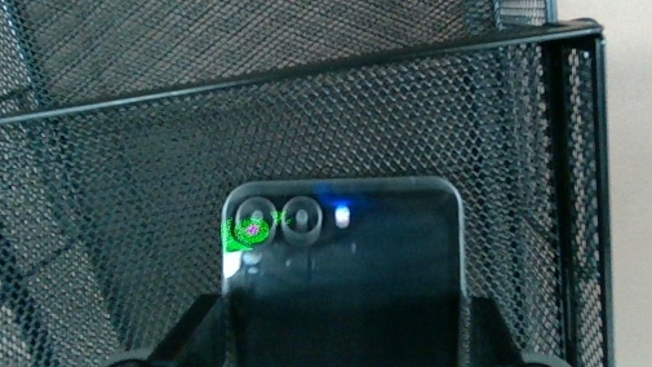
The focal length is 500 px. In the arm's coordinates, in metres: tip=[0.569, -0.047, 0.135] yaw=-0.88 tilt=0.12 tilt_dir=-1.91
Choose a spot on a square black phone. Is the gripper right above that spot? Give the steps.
Square black phone: pixel (344, 306)
Where the gripper would land: (351, 316)
Error right in the picture: about -0.001 m
Error up in the picture: about 0.014 m
Picture right, in the arm's axes = (cos(yaw), sin(yaw)) = (cos(-0.88), sin(-0.88)) = (0.637, -0.771)
Picture up, in the arm's axes = (-sin(yaw), cos(yaw)) = (0.771, 0.637)
Move = error right * picture right + error up * picture up = -0.001 * (0.637, -0.771) + 0.014 * (0.771, 0.637) = (0.010, 0.010) m
Target = tip + move = (0.569, -0.047) + (0.010, 0.010) = (0.579, -0.037) m
Length of the move = sqrt(0.010^2 + 0.010^2) = 0.014 m
Lined up (within 0.02 m)? 0.014 < 0.02, so yes
